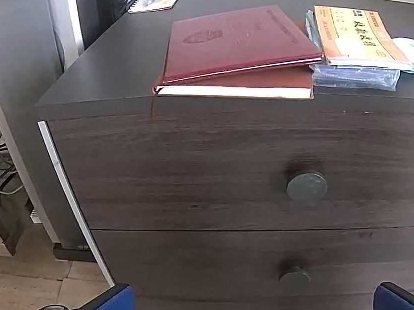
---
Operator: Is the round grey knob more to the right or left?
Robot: Right
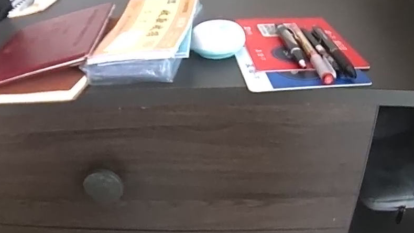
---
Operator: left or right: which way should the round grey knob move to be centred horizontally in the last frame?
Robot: Right
